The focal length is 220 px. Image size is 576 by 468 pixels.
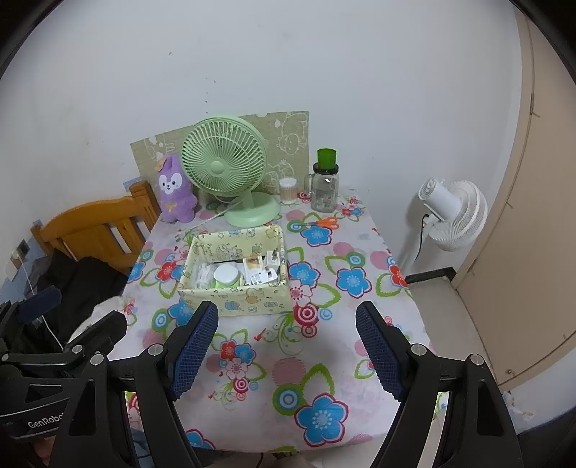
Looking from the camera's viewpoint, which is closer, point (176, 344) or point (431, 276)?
point (176, 344)

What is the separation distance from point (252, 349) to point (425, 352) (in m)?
0.352

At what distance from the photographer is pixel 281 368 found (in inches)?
13.37

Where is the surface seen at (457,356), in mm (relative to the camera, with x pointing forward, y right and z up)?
(885, 994, -640)

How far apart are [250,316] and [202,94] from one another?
1.989 feet

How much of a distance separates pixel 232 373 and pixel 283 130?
0.640 meters

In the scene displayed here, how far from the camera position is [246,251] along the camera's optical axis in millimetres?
490

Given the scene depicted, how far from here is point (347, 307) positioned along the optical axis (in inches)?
16.48

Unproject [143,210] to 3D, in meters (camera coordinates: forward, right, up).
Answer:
(0.677, -0.519, 0.129)

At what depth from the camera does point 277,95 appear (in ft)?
1.737

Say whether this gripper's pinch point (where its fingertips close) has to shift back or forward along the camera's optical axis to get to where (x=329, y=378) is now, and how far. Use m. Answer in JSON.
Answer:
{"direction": "forward", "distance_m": 0.190}

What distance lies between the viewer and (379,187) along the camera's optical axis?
30.24 inches

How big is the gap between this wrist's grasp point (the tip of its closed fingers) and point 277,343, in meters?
0.282

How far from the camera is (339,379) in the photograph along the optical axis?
316 mm

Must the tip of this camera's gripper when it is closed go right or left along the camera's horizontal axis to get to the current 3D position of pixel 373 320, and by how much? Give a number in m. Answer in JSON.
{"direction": "right", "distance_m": 0.040}

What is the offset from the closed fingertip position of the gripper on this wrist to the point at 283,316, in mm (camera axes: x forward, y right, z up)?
(287, -6, -99)

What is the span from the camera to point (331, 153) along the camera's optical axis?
53.6 centimetres

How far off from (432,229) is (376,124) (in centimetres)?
43.7

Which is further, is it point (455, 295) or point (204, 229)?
point (455, 295)

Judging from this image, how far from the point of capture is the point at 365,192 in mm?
779

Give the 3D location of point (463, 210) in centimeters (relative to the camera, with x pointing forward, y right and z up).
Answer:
(58.9, 62.0, 12.5)

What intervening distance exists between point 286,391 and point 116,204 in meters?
0.819

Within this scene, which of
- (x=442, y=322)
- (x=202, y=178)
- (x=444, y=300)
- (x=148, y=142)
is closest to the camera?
(x=202, y=178)

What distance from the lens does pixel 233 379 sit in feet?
1.068

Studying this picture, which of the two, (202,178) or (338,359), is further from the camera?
(202,178)

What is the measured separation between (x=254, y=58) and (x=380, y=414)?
848 mm

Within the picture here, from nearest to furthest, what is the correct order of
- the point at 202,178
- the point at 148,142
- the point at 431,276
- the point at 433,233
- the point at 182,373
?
the point at 182,373 < the point at 202,178 < the point at 148,142 < the point at 433,233 < the point at 431,276
